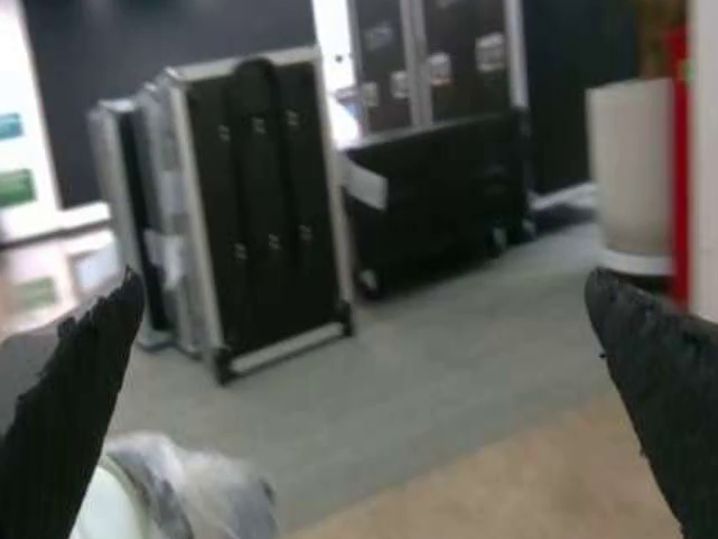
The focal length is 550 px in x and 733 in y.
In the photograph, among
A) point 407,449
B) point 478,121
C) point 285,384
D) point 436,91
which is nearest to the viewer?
point 407,449

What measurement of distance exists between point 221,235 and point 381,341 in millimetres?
555

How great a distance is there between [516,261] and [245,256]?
3.739 feet

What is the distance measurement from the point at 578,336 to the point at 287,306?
2.802ft

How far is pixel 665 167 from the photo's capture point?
5.283 ft

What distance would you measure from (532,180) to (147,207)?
1478 mm

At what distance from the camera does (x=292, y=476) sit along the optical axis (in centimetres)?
115.3

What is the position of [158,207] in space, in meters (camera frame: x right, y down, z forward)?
(-0.691, -0.160, 1.835)

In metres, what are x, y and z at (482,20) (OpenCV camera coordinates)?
(0.509, -0.781, 2.340)

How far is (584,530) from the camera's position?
895 mm

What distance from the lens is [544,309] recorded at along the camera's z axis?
1756mm

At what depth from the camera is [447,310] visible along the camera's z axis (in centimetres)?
187.7

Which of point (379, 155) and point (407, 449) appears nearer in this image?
point (407, 449)

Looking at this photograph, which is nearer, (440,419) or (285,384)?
(440,419)

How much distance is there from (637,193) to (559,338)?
0.428 m

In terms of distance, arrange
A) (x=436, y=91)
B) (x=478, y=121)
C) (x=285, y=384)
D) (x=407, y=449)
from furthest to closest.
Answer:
(x=436, y=91) > (x=478, y=121) > (x=285, y=384) > (x=407, y=449)

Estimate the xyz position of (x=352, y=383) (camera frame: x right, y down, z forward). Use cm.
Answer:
(-2.2, 23.9, 152.0)

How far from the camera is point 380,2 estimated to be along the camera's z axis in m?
2.973

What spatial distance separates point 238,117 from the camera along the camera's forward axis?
5.222 feet

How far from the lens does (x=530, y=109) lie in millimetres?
2337

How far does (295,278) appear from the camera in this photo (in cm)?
171.3

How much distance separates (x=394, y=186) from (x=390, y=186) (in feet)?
0.063
